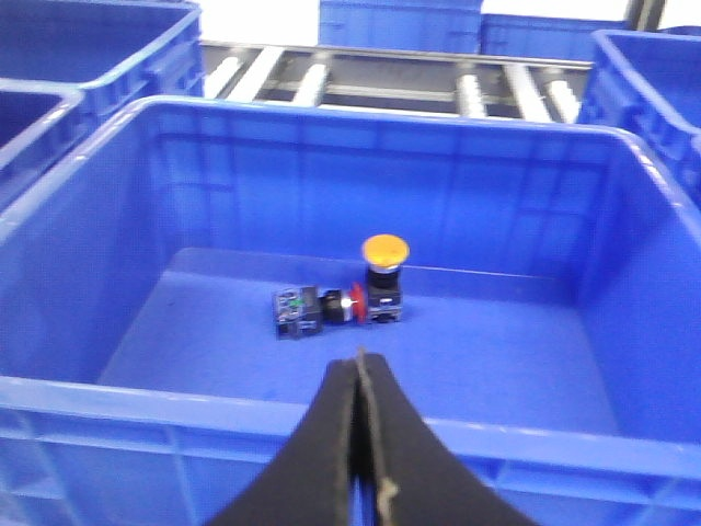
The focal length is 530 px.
In terms of distance to the camera, between the spot at pixel x=526, y=150 and the spot at pixel x=228, y=88 the larger belongs to the spot at pixel x=228, y=88.
The spot at pixel x=467, y=175 is farther from the camera than the spot at pixel x=84, y=240 by four inches.
From where the picture was taken, the spot at pixel x=102, y=336 is about sixteen inches away.
In this image, the depth of the spot at pixel x=667, y=289 is roughly fourteen inches.
The scene depth at the spot at pixel x=141, y=192 is eighteen inches.
